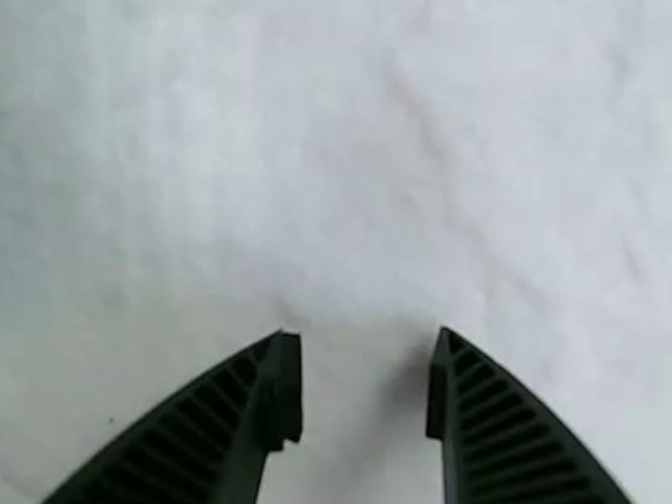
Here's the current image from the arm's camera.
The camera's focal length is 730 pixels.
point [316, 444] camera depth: 13.2 cm.
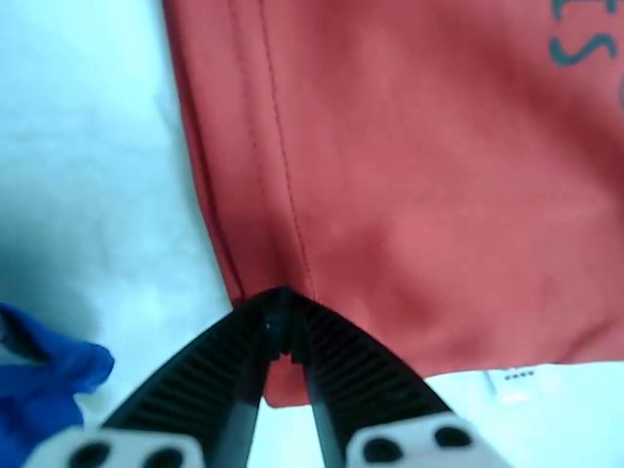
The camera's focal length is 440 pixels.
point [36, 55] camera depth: 10.1 cm.
